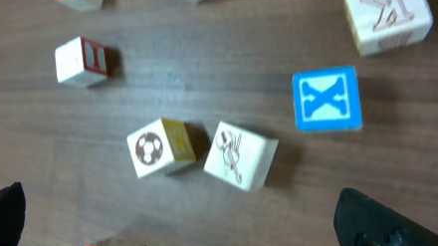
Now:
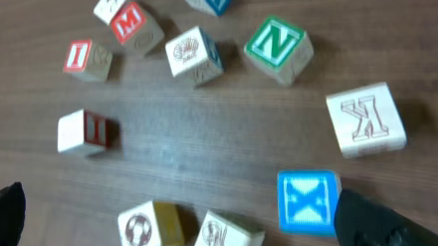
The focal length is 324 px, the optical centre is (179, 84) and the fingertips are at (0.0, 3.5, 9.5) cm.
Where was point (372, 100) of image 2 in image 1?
out of view
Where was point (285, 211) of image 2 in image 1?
[301, 111]
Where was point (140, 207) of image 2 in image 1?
[149, 126]
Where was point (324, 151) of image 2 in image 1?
[338, 53]
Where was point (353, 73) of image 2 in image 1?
out of view
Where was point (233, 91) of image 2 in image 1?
[239, 3]
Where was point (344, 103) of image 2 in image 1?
out of view
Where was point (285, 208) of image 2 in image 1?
[301, 108]
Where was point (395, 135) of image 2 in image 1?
[420, 21]
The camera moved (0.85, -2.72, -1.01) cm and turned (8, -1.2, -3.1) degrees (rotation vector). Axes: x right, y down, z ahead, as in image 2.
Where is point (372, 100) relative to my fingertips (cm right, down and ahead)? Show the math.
Same point in image 1: out of view, so can't triangulate
Depth by eye ≈ 16.4 cm
Right of the camera = (x - centre x) · depth / focal length = (372 - 179) · 16.4 / 324 = 9.8 cm
Down from the camera = (y - centre y) · depth / focal length = (100 - 84) · 16.4 / 324 = 0.8 cm
From the fingertips = (right, down, depth) - fingertips = (9.8, 0.8, 16.4) - (0.0, 3.5, 9.5) = (9.8, -2.7, 6.9) cm
Would the fingertips close on that exact spot? no
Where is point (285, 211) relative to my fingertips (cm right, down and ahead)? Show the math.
Same point in image 1: (301, 111)
Lens distortion: small
With the camera's turn undone = (301, 111) rotated by (-8, 1.2, 3.1) degrees = (309, 165)
Disparity in y = 165 - 211 = -46 px
Pixels from centre = 165 - 84 = 81 px
Depth = (focal length · move down - pixels from centre · move ahead) / disparity = (324 · (-2.72) - 81 · (-1.01)) / (-46) = (-881.28 - (-81.81)) / (-46) = -799.47 / (-46) = 17.4 cm
Right of the camera = (x - centre x) · depth / focal length = (285 - 179) · 17.4 / 324 = 5.7 cm
Down from the camera = (y - centre y) · depth / focal length = (211 - 84) · 17.4 / 324 = 6.8 cm
From the fingertips = (right, down, depth) - fingertips = (5.7, 6.8, 17.4) - (0.0, 3.5, 9.5) = (5.7, 3.3, 7.9) cm
Would the fingertips close on that exact spot? no
